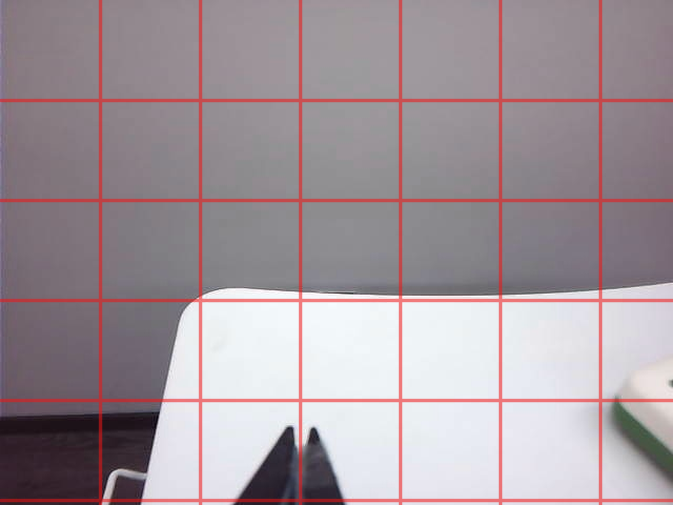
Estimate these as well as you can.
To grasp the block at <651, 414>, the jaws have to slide right.
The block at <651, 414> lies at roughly 35.5 centimetres from the camera.
